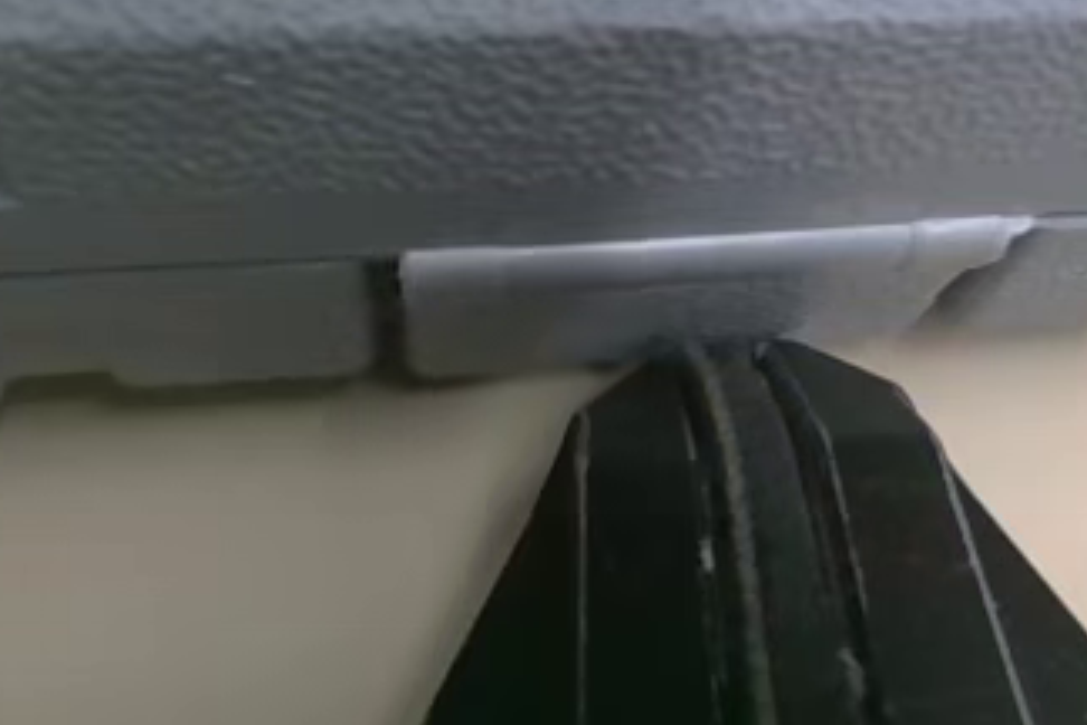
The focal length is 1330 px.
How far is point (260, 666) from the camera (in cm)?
8.8
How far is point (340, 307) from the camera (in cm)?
8.2
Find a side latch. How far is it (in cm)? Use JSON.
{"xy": [699, 290], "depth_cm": 8.5}
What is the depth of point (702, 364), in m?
0.088
